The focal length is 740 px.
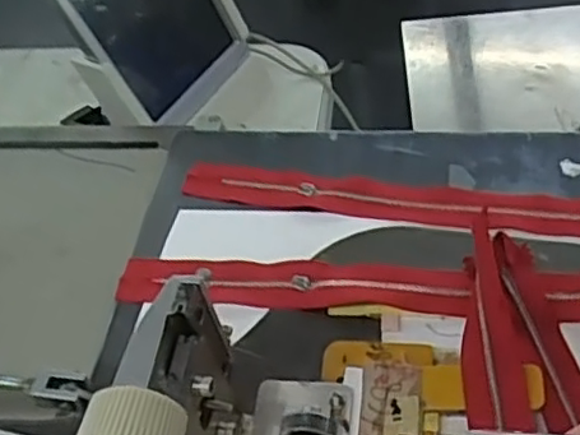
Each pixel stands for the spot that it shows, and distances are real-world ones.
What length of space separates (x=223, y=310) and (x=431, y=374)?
13.1 centimetres

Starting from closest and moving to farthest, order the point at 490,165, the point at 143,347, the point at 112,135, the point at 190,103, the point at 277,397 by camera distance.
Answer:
the point at 143,347 → the point at 277,397 → the point at 490,165 → the point at 112,135 → the point at 190,103

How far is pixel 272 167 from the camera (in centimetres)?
52.2

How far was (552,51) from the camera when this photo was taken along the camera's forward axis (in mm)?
970

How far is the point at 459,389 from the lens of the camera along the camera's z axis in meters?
0.389

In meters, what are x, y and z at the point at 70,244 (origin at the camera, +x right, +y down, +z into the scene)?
(-0.148, 0.018, 0.517)

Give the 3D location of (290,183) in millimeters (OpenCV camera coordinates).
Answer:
(1, -24, 506)

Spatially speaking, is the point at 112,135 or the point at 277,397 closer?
the point at 277,397

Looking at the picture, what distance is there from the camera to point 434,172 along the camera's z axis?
1.627 ft

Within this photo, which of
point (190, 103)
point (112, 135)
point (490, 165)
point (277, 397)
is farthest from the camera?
point (190, 103)

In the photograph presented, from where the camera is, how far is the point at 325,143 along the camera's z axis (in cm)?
53.2

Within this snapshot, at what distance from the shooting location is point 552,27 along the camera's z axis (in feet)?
3.299

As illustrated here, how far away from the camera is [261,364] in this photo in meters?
0.426

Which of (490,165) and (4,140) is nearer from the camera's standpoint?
(490,165)

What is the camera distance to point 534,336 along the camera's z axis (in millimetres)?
404

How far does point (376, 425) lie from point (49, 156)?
0.343m

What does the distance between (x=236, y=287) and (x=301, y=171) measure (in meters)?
0.101

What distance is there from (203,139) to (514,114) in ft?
1.644

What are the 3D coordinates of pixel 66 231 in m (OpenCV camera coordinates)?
(-0.153, 0.009, 0.526)

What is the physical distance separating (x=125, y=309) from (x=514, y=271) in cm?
23.6

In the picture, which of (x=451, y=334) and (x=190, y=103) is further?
(x=190, y=103)

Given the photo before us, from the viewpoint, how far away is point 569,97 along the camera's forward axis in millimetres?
908

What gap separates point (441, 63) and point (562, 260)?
591 millimetres
